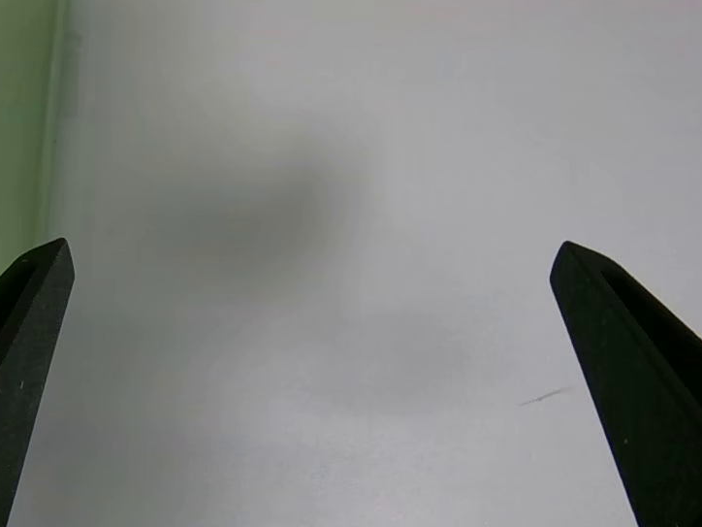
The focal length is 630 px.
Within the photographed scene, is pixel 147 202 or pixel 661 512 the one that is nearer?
pixel 661 512

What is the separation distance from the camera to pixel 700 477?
3.46 inches

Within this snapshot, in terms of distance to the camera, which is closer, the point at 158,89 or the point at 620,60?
the point at 158,89

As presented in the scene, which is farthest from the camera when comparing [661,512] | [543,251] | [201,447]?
[543,251]

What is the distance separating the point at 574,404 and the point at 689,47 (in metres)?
0.158

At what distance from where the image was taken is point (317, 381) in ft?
0.807

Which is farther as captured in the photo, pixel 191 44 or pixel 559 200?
pixel 559 200

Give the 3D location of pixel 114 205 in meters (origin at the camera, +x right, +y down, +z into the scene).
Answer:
(-0.091, -0.023, 0.234)

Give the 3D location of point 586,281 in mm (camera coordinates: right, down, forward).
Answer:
(41, 4, 121)

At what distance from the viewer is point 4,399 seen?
0.085 metres

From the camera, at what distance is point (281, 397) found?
0.242 m

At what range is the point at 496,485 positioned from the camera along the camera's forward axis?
0.258 meters

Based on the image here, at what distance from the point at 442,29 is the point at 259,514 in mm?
207

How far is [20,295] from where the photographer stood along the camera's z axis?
99mm

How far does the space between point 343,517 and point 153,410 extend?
0.085 m

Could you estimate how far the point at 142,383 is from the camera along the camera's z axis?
0.231 metres

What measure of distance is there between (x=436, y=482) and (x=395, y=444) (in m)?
0.022

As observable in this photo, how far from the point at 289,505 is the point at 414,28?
197mm

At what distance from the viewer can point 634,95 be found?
0.285 m

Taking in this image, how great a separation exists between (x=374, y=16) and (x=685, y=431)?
21.5 cm

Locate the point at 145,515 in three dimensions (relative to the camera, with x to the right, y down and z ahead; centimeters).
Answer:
(-7.8, 9.6, 22.7)

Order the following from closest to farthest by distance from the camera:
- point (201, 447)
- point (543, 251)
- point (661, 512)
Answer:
1. point (661, 512)
2. point (201, 447)
3. point (543, 251)

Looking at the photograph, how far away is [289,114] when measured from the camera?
0.829 ft
